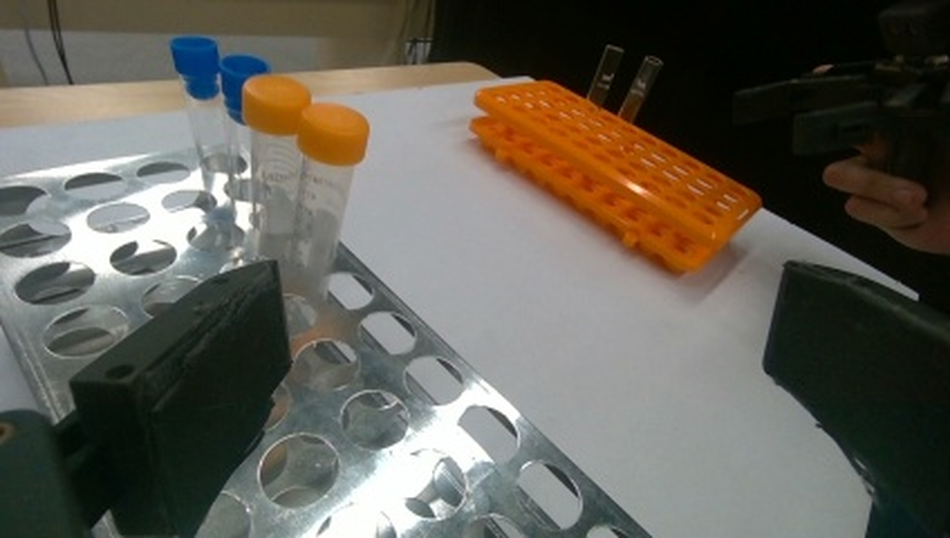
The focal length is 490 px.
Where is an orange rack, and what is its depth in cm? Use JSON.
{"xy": [671, 207], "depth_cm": 35.2}
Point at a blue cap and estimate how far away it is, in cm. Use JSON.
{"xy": [193, 48], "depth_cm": 17.5}
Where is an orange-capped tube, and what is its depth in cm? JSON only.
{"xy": [334, 126], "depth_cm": 14.3}
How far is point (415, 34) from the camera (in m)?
1.793
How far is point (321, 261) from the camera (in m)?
0.175
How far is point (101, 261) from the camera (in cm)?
15.3
